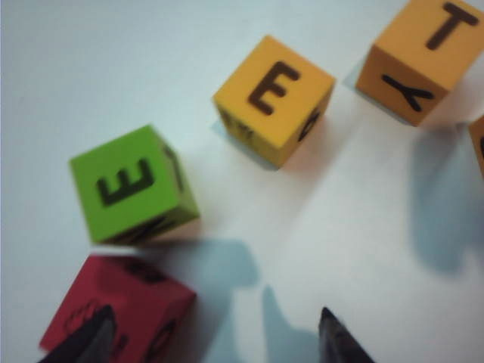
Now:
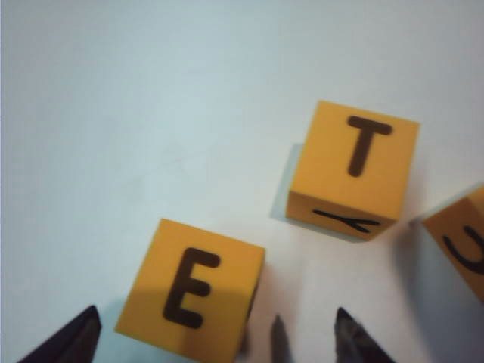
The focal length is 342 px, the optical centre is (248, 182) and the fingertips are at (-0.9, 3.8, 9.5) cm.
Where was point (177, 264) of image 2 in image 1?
[267, 70]
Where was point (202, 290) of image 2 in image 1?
[280, 92]
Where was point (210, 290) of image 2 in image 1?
[285, 94]
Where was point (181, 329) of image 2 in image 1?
[256, 112]
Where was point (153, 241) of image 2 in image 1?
[255, 49]
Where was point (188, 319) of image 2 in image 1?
[263, 108]
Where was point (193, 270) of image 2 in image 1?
[277, 77]
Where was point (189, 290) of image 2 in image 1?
[270, 89]
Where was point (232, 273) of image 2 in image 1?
[305, 88]
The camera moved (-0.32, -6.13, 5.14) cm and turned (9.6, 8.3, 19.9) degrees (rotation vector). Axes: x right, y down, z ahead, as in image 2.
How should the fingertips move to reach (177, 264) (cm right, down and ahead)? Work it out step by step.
In image 1: (267, 70)
Lens distortion: small
Corrected for the turn = (267, 70) rotated by (-9.6, -8.3, -19.9) degrees = (190, 138)
Disparity in y = 138 - 264 = -126 px
Pixels from centre = 138 - 182 = -44 px
Depth = (focal length * move down - pixels from centre * move ahead) / disparity = (342 * (-6.13) - (-44) * 5.14) / (-126) = (-2096.46 - (-226.16)) / (-126) = -1870.3 / (-126) = 14.8 cm
Right of the camera = (x - centre x) * depth / focal length = (177 - 248) * 14.8 / 342 = -3.1 cm
Down from the camera = (y - centre y) * depth / focal length = (264 - 182) * 14.8 / 342 = 3.5 cm
Offset = (right, down, depth) - fingertips = (-3.1, 3.5, 14.8) - (-0.9, 3.8, 9.5) = (-2.2, -0.3, 5.3) cm
If I closed now, would that point be between the fingertips? no
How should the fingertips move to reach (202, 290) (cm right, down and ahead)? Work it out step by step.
In image 1: (280, 92)
Lens distortion: small
Corrected for the turn = (280, 92) rotated by (-9.6, -8.3, -19.9) degrees = (209, 153)
Disparity in y = 153 - 290 = -137 px
Pixels from centre = 153 - 182 = -29 px
Depth = (focal length * move down - pixels from centre * move ahead) / disparity = (342 * (-6.13) - (-29) * 5.14) / (-137) = (-2096.46 - (-149.06)) / (-137) = -1947.4 / (-137) = 14.2 cm
Right of the camera = (x - centre x) * depth / focal length = (202 - 248) * 14.2 / 342 = -1.9 cm
Down from the camera = (y - centre y) * depth / focal length = (290 - 182) * 14.2 / 342 = 4.5 cm
Offset = (right, down, depth) - fingertips = (-1.9, 4.5, 14.2) - (-0.9, 3.8, 9.5) = (-1.0, 0.7, 4.7) cm
If I closed now, would that point be between the fingertips? no
